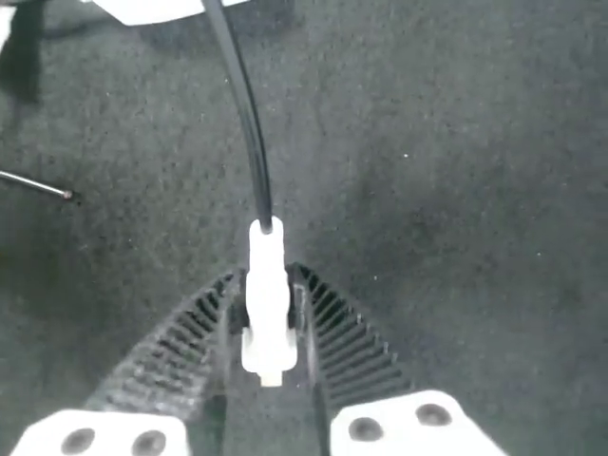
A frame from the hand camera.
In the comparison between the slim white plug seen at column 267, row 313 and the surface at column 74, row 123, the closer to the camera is the slim white plug seen at column 267, row 313.
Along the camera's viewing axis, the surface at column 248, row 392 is 0.160 m out.
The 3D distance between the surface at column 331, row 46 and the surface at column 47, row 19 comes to 0.103 m.
